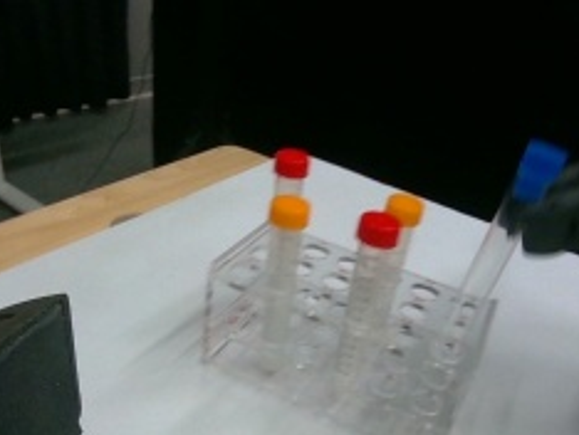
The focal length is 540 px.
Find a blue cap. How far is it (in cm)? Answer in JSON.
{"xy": [543, 159], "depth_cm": 22.0}
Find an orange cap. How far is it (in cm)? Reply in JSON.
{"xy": [288, 206], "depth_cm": 27.3}
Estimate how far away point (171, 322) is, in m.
0.375
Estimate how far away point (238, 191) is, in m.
0.562
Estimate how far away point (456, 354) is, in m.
0.277
